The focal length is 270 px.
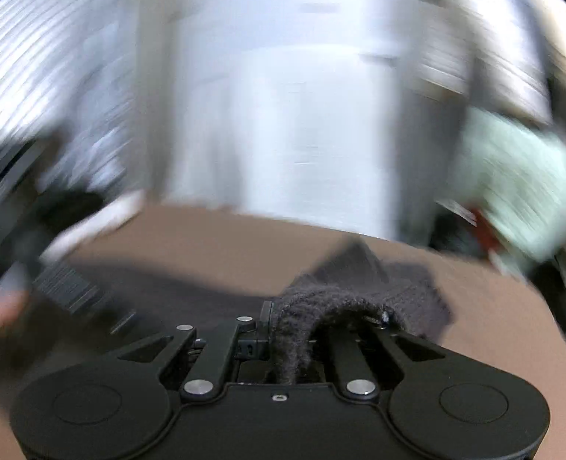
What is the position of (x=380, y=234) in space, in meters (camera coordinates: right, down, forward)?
(0.317, 0.013, 0.850)

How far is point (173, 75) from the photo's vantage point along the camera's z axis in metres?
1.209

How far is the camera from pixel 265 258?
1.530 feet

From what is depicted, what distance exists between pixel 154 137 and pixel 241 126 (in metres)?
0.620

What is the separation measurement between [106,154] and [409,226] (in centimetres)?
139.1

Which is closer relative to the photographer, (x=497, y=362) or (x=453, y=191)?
(x=497, y=362)

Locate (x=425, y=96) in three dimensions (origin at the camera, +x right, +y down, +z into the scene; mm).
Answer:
(509, -480, 798)

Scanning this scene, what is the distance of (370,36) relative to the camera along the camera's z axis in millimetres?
788

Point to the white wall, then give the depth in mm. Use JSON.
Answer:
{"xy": [283, 119], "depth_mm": 851}

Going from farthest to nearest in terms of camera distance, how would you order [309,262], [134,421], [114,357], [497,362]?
[309,262], [497,362], [114,357], [134,421]

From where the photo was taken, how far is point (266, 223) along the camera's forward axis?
61.8cm

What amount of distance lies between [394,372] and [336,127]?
0.853m

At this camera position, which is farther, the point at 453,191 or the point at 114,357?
the point at 453,191

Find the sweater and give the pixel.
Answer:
(412, 288)

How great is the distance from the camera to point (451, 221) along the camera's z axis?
87.5cm

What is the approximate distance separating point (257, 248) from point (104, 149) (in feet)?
3.608

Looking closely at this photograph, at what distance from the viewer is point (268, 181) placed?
891 mm

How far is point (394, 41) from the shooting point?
29.99 inches

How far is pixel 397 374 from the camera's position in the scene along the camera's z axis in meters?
0.060
